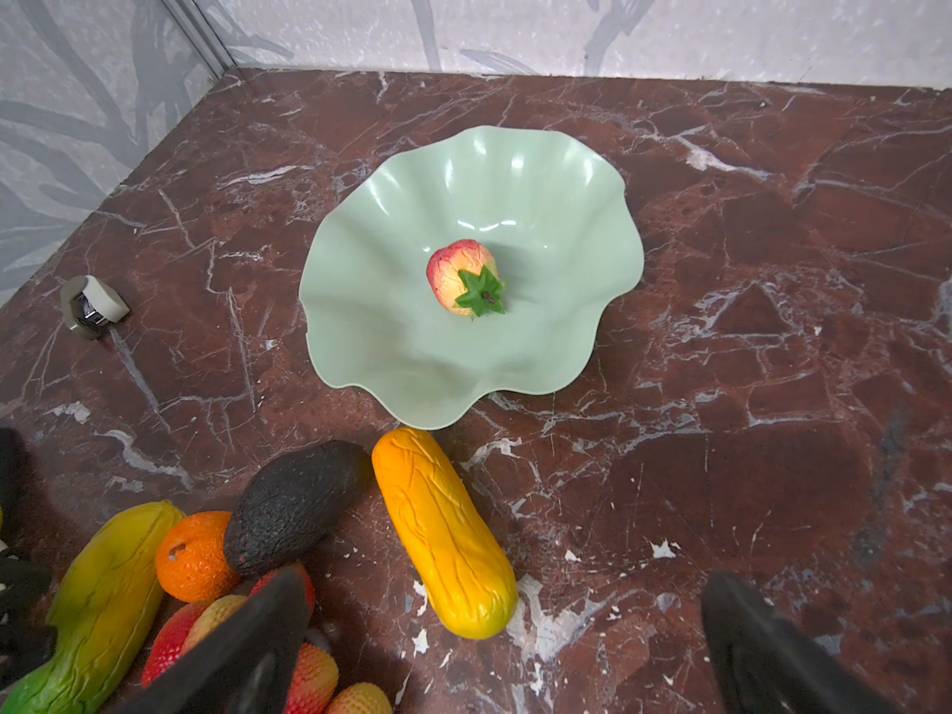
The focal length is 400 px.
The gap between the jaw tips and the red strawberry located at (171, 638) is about 21.0 cm.
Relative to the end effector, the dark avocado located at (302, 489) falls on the left.
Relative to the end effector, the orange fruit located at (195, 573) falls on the left.
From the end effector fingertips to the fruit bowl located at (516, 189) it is 28.3 cm.
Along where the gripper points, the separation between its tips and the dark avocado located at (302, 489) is 11.6 cm.
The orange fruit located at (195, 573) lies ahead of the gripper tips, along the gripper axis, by 9.8 cm.
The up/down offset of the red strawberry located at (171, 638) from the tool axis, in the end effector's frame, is 11.9 cm down.
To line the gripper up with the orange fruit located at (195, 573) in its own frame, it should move 17.6 cm left and 12.3 cm down.
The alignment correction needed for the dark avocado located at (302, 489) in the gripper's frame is 11.2 cm left and 8.0 cm down.
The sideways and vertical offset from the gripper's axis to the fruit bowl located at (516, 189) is 1.7 cm right and 5.6 cm up.
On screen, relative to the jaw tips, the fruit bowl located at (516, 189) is higher.
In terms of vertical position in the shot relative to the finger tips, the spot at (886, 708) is further down.
